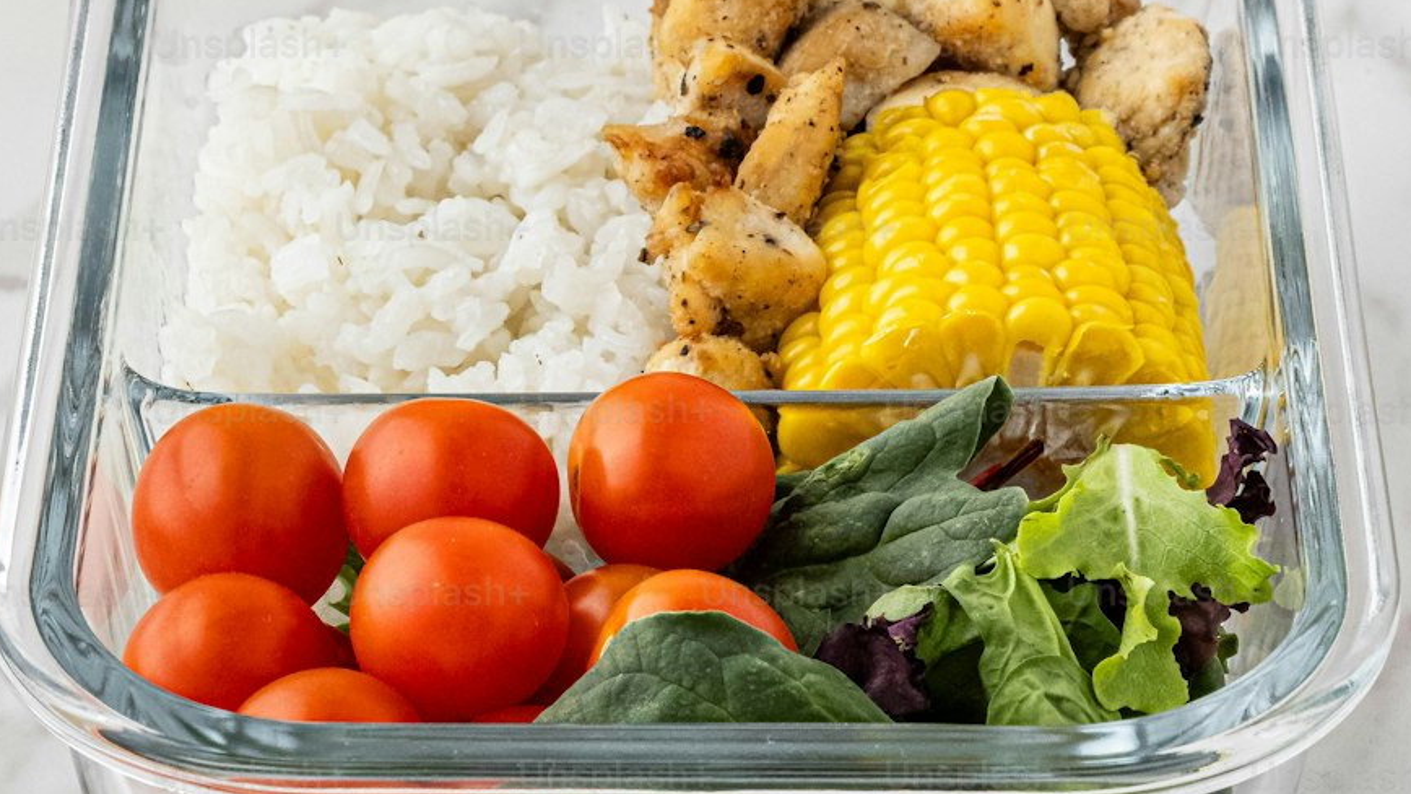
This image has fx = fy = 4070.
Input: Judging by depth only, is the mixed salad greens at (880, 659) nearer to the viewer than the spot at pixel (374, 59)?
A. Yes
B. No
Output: A
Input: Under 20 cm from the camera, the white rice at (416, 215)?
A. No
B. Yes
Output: A
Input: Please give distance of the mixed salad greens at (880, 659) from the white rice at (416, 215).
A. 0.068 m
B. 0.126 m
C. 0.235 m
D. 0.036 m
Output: B
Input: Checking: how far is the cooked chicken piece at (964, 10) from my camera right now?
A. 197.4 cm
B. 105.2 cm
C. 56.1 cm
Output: C
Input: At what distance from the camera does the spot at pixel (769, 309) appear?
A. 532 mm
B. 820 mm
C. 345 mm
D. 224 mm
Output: A
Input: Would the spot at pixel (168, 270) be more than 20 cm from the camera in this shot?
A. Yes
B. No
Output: A
